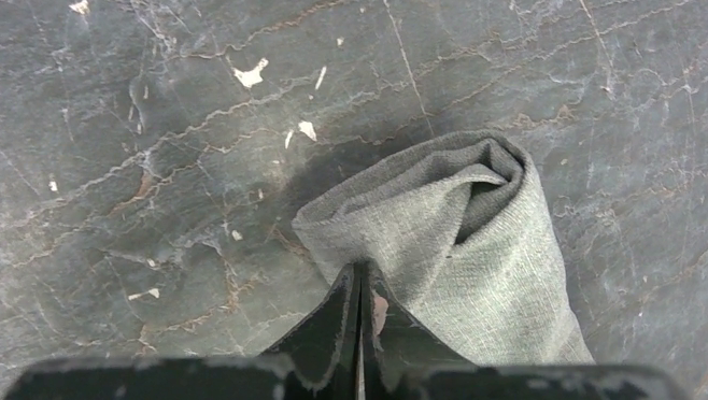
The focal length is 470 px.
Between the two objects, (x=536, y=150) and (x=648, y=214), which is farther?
(x=648, y=214)

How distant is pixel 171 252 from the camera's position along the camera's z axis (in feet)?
0.488

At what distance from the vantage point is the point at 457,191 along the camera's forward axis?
16.0 cm

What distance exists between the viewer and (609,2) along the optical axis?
0.195 m

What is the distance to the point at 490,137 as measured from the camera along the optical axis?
177mm

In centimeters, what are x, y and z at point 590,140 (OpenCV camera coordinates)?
(10.9, -2.8, 21.2)

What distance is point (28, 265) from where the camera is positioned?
133 mm

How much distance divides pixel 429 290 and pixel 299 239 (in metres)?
0.050

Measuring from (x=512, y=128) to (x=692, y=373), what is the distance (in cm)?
26.4

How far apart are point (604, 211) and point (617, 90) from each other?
0.059 meters

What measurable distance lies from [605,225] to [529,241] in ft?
0.279

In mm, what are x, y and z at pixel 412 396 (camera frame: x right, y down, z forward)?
(4, 14, 33)

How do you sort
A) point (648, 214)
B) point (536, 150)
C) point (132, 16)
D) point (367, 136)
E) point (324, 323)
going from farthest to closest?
point (648, 214)
point (536, 150)
point (367, 136)
point (132, 16)
point (324, 323)

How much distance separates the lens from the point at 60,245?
0.444 feet

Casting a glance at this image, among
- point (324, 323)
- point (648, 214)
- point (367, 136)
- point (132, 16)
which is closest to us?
point (324, 323)

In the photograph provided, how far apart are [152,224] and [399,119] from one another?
9.0cm

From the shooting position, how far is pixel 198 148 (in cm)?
14.4

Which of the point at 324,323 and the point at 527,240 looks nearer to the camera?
the point at 324,323

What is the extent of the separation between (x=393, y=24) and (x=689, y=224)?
223mm

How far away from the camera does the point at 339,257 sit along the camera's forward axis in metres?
0.157

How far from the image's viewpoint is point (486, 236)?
0.165 m

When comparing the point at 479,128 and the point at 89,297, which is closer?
the point at 89,297

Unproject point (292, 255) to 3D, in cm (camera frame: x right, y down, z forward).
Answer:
(-2.2, 2.0, 16.6)
